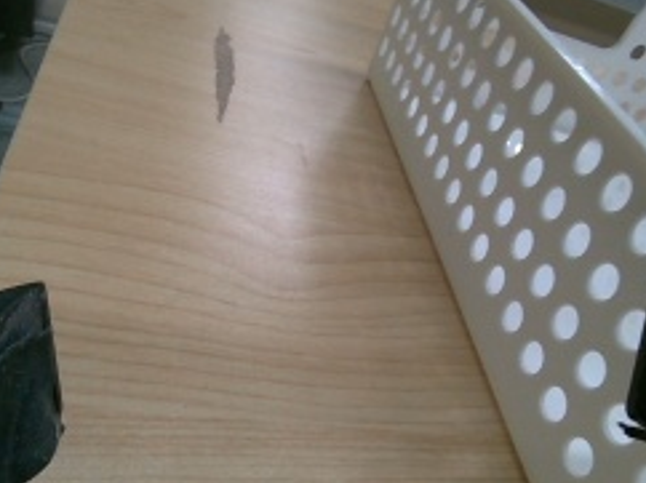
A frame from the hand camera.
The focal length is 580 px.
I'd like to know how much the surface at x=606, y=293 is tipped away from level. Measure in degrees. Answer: 84
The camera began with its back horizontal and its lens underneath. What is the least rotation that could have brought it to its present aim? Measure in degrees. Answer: 53
